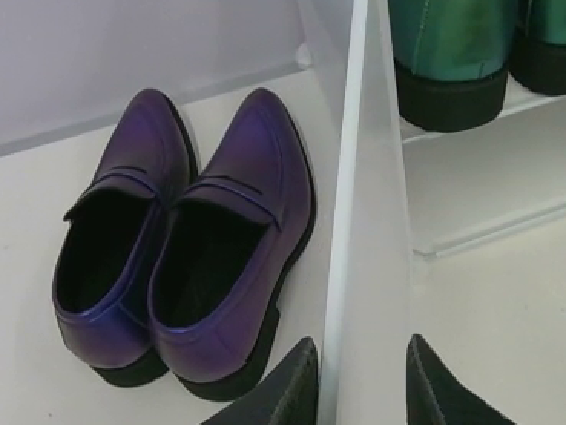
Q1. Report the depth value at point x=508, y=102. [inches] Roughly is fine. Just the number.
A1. 16

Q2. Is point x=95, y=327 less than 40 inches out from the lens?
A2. Yep

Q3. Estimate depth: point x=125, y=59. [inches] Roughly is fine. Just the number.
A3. 27

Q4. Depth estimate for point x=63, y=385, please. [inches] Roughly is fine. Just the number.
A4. 21

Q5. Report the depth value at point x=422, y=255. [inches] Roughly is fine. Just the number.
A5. 20

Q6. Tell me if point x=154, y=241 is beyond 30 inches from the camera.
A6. Nope

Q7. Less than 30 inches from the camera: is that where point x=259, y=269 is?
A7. Yep

